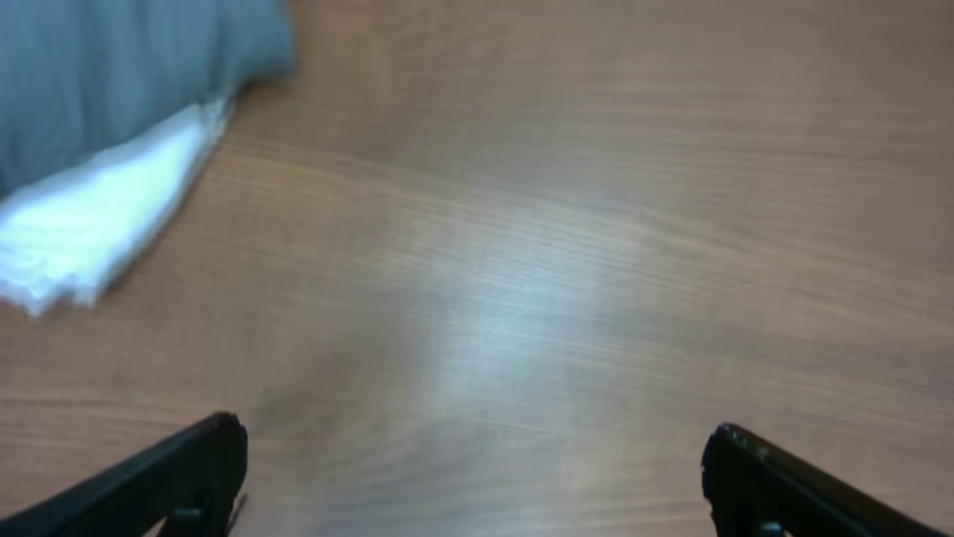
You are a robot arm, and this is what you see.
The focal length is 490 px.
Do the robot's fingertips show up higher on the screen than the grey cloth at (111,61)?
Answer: no
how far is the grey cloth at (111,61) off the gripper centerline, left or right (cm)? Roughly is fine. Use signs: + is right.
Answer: -19
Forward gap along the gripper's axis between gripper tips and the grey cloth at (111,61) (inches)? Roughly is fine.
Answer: 8
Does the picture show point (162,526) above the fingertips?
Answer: no
